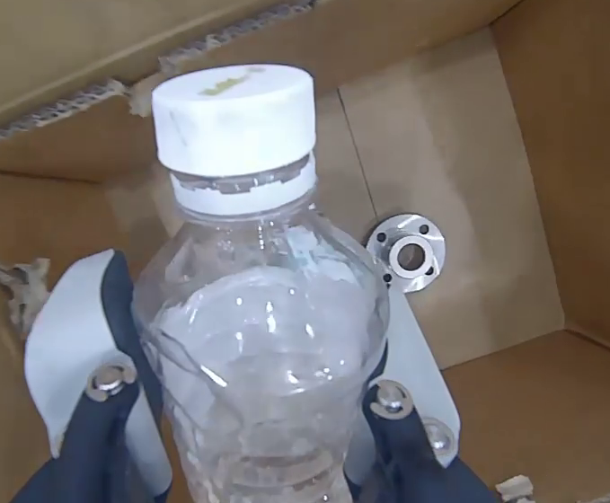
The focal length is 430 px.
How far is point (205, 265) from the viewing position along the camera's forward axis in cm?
9.5

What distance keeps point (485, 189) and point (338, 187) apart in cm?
10.5

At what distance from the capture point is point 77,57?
14.4 centimetres

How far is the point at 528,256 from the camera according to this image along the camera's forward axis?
1.076 ft

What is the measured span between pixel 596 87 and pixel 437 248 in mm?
126

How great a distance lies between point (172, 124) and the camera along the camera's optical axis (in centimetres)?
8.9

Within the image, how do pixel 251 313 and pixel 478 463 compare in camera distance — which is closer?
pixel 251 313

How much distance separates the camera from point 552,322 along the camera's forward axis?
1.084ft

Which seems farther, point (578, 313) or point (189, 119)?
point (578, 313)

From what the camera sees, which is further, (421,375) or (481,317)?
(481,317)

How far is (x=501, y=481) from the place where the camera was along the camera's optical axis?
0.210 metres

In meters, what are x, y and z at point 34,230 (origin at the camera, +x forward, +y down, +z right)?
(0.203, -0.011, -0.136)

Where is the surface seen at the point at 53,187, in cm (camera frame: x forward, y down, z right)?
(22.9, -3.7, -14.0)

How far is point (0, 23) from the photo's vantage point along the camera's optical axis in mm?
126

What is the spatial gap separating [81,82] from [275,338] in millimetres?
125

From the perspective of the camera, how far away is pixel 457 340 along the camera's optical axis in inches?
12.98

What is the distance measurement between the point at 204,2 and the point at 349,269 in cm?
10.4

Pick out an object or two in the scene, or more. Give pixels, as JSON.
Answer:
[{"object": "clear plastic bottle", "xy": [260, 353]}]
